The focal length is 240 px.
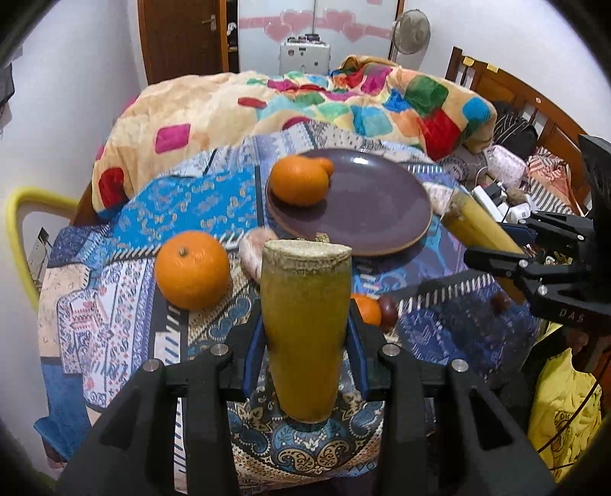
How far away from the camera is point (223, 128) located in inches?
18.26

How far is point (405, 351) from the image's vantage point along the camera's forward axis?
0.240 ft

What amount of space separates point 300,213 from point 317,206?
24mm

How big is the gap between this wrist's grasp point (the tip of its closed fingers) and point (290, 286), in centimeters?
5.3

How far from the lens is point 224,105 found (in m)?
0.501

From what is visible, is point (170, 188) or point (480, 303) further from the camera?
point (170, 188)

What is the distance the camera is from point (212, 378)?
0.060 m

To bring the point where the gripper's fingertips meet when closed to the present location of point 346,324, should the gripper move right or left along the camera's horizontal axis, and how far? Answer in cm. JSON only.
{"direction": "right", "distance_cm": 1.8}

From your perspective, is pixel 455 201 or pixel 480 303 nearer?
pixel 455 201

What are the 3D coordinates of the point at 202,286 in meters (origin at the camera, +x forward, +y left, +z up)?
(0.162, 0.077, -0.030)

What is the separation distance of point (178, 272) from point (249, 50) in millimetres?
2029

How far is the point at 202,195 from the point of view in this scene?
10.81 inches

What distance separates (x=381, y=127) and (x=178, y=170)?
50.0 centimetres

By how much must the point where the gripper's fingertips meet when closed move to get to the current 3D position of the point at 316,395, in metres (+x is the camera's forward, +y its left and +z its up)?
(-0.030, -0.005, -0.040)

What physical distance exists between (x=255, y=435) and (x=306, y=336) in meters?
0.110

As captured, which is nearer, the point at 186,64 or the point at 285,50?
the point at 285,50

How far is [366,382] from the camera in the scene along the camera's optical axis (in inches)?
2.52

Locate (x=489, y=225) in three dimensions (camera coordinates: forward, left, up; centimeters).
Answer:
(13.3, -13.4, 1.5)

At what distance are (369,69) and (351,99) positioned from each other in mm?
375

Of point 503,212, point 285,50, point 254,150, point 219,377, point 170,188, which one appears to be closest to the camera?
point 219,377

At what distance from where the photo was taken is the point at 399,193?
10.91 inches

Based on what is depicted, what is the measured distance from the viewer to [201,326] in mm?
178

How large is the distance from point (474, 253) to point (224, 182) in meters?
0.289

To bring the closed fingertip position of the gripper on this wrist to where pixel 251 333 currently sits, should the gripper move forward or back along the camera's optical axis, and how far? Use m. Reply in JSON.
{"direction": "back", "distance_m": 0.044}

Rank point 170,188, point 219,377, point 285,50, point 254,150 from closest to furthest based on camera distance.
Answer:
point 219,377
point 170,188
point 254,150
point 285,50

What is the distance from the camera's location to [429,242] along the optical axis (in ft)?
0.795

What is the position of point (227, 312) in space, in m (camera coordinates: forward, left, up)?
(0.188, 0.068, -0.057)
